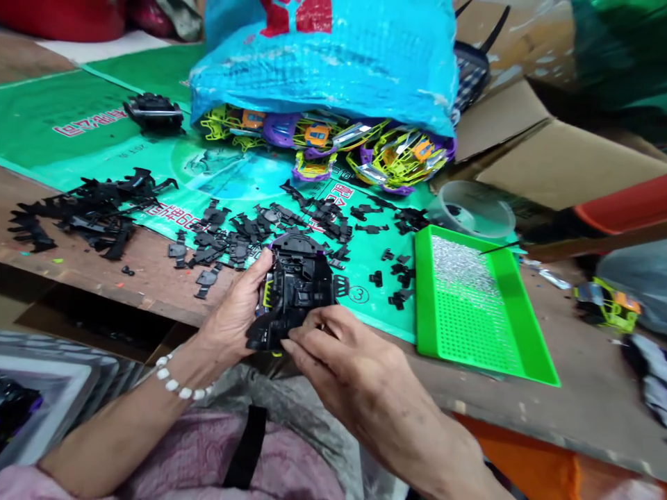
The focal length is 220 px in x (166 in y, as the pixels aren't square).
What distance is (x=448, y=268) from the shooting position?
38.8 centimetres

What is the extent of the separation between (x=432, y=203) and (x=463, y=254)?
0.14 m

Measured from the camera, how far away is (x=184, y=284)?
0.22 meters

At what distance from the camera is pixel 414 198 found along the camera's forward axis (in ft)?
1.50

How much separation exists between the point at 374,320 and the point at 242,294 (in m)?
0.19

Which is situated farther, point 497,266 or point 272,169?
point 497,266

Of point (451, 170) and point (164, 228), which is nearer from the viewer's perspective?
point (164, 228)

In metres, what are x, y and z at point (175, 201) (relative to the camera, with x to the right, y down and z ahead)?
(-0.220, -0.091, 0.260)

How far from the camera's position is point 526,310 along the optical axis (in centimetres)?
37.4

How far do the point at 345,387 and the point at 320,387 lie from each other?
0.092 ft

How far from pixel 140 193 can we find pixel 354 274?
315 mm

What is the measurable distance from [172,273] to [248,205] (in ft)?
0.54

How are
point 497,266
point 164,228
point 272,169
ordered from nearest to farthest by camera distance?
point 164,228 < point 272,169 < point 497,266

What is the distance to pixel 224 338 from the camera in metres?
0.17

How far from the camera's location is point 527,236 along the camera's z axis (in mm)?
294

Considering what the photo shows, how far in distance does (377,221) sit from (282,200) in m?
0.17

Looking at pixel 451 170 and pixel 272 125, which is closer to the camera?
pixel 272 125

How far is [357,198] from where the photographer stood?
0.42 meters

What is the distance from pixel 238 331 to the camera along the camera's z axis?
0.565ft

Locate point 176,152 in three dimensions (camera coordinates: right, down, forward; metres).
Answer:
(-0.256, -0.215, 0.305)

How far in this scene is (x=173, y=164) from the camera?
29.1 cm

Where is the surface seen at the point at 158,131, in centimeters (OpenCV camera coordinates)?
(-29.9, -27.5, 31.1)

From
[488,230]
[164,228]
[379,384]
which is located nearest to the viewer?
[379,384]
